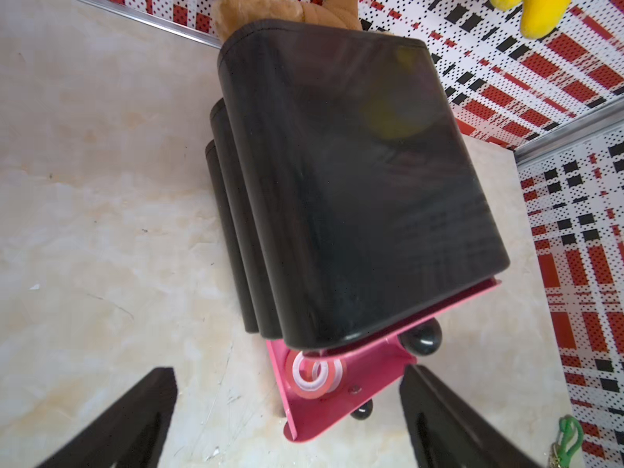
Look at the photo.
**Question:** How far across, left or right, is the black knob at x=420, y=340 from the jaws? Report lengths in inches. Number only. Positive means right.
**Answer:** 3.7

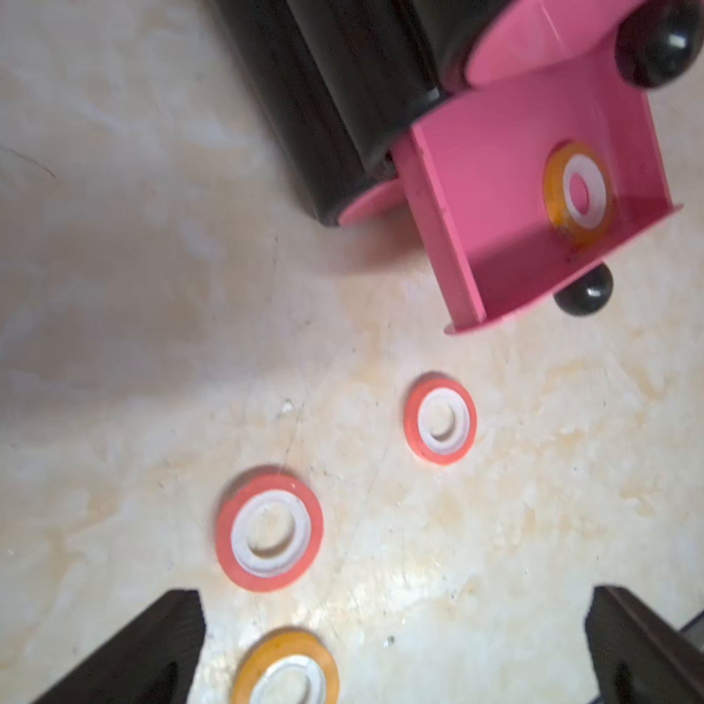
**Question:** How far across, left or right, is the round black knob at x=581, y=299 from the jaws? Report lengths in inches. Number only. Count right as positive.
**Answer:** 4.0

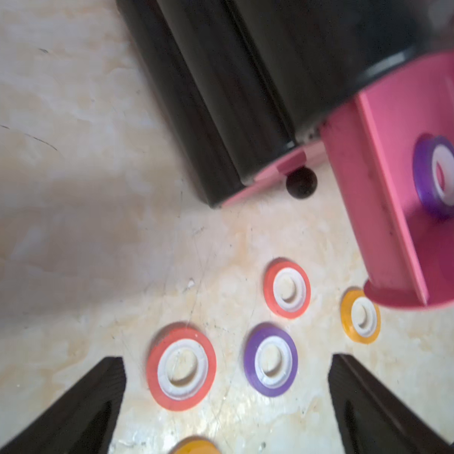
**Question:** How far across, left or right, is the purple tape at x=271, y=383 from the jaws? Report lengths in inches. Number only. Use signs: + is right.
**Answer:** 1.7

